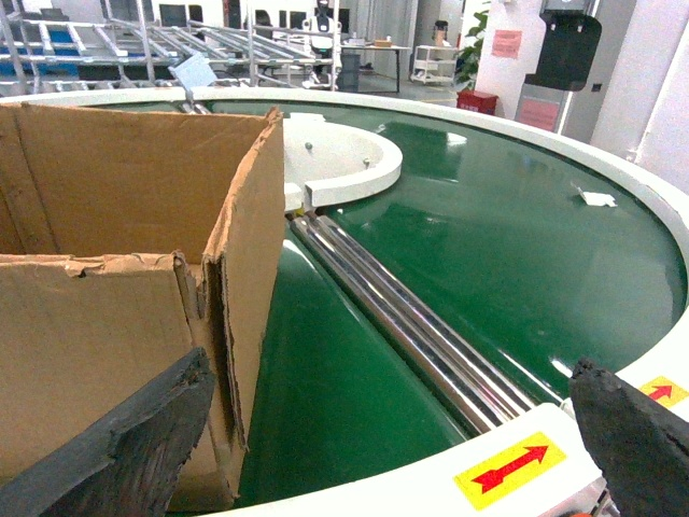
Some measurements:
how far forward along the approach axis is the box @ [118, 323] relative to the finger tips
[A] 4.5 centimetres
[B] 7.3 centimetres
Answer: [B]
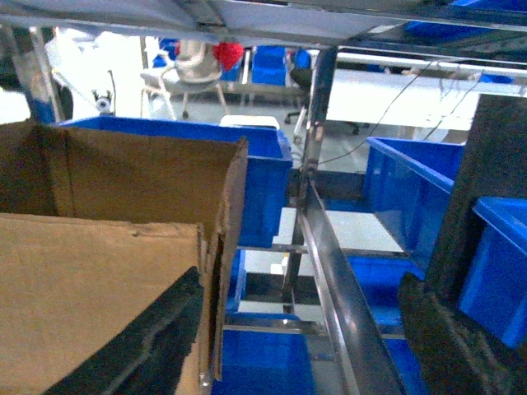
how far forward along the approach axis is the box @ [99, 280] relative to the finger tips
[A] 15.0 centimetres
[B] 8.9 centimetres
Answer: [B]
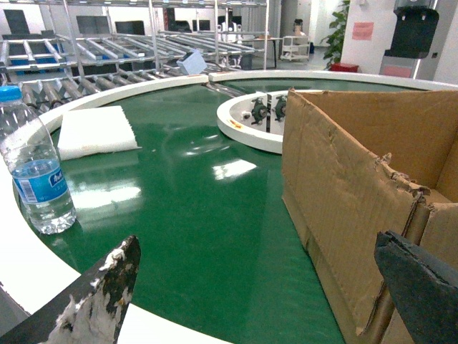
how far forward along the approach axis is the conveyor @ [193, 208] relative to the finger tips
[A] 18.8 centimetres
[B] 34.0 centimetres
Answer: [B]
